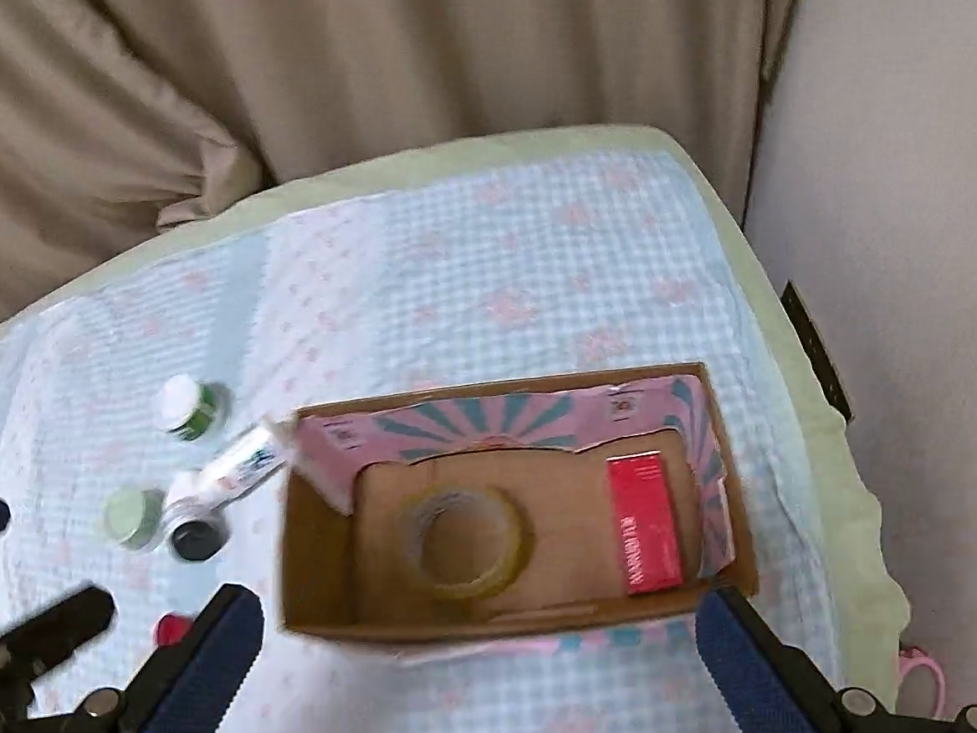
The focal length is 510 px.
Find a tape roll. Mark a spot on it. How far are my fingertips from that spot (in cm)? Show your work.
Where the fingertips would meet: pixel (475, 579), depth: about 12.9 cm
Tape roll: pixel (463, 540), depth: about 40.9 cm
Forward = object depth - fingertip depth = 40.9 - 12.9 = 28.0 cm
Right of the fingertips: about -0.7 cm
Down from the fingertips: about 4.6 cm
Straight-line distance = sqrt(forward^2 + right^2 + down^2) = sqrt(28.0^2 + (-0.7)^2 + 4.6^2) = 28.4 cm
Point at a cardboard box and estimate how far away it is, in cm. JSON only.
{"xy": [347, 581], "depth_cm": 40.3}
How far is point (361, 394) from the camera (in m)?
0.495
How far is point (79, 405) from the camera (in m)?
0.589
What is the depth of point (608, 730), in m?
0.324
